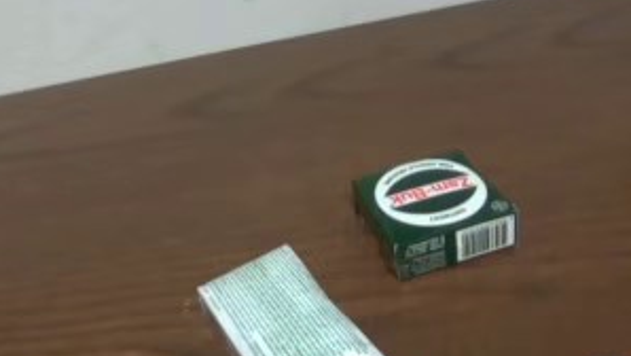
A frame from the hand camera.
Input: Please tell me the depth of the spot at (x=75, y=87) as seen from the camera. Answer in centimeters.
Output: 58.8 cm
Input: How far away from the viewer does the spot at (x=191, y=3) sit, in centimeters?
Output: 57.8 cm
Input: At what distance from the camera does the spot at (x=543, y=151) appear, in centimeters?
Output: 42.2 cm
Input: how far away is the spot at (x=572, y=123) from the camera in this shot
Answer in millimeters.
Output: 443 mm
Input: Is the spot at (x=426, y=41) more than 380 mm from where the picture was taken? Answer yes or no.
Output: yes
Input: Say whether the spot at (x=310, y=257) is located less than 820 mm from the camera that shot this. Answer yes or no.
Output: yes
